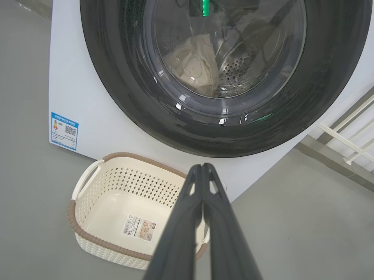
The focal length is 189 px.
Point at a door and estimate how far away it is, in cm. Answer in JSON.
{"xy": [231, 128], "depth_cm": 41.1}
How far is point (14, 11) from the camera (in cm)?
81.9
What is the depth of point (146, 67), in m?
0.36
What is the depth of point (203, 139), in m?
0.41
